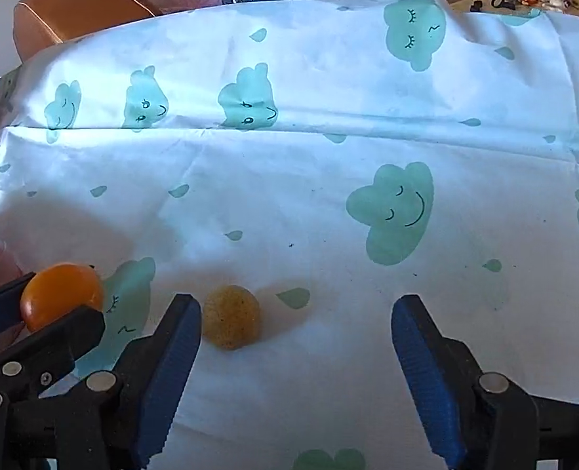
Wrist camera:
Seen from the camera, the point at [311, 391] lies at a depth of 14.5 cm.
The range from the camera to the point at [310, 85] is 25.1 cm.
The range from the camera to the point at [148, 406] is 7.5 cm.
The range from the camera to the point at [443, 73] is 22.2 cm.
distance from the point at [311, 391] to the point at [148, 406] is roughly 8.3 cm
Along the camera's viewing axis, the point at [306, 4] is 26.0 cm out.
Between the point at [40, 148] and the point at [136, 368], the one that comes first in depth is the point at [136, 368].
From the point at [306, 4] to the point at [40, 148] it is 25.7 cm.
